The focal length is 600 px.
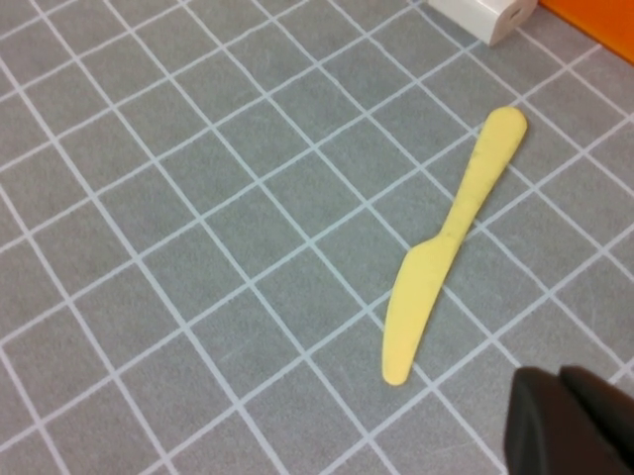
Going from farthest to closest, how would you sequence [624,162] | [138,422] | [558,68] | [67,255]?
[558,68] → [624,162] → [67,255] → [138,422]

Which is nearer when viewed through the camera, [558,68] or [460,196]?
[460,196]

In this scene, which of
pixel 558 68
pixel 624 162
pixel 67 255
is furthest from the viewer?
pixel 558 68

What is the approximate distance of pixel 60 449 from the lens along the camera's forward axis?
10.77 inches

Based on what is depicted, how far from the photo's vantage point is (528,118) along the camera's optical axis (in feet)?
1.149

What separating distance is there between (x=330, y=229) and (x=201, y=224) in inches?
2.73

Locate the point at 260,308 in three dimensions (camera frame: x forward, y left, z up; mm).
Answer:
(301, 28, -29)

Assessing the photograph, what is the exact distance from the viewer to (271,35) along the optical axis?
1.251ft

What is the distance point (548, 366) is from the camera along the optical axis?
0.937ft

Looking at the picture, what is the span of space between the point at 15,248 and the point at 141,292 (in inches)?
2.89

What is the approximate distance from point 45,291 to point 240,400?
0.116 m

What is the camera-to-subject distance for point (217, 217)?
0.324 metres

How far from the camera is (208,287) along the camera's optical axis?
1.005 ft

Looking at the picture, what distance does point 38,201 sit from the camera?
33.0 cm

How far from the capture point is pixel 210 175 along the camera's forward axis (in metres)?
0.336

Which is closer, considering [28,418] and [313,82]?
[28,418]

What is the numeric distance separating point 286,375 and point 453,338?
8.2 cm

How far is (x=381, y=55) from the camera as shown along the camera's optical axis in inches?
14.68

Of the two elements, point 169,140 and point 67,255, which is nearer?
point 67,255

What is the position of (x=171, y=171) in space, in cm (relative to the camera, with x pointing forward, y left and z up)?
(33.7, 8.0, 4.5)

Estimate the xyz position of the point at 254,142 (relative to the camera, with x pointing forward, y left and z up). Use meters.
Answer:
(0.346, 0.035, 0.063)

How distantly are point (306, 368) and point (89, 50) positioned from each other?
0.800ft

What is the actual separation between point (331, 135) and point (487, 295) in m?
0.126
